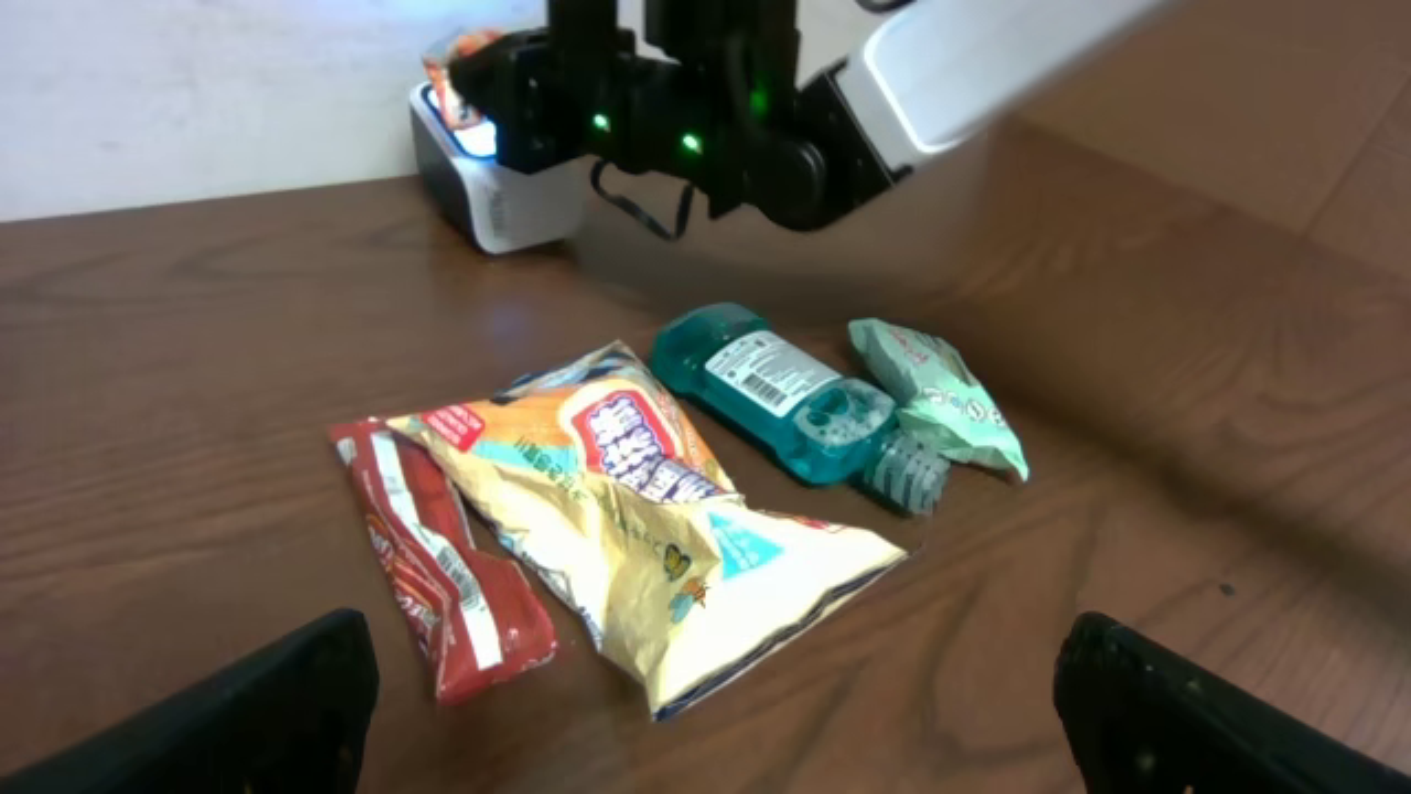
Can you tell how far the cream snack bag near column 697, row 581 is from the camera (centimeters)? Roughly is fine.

about 24 cm

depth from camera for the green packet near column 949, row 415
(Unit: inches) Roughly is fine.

about 15 in

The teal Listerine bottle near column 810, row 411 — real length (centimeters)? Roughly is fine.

about 17 cm

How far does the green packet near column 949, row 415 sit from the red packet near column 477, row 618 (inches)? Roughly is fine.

about 10 in

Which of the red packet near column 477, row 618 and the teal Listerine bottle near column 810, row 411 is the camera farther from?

the teal Listerine bottle

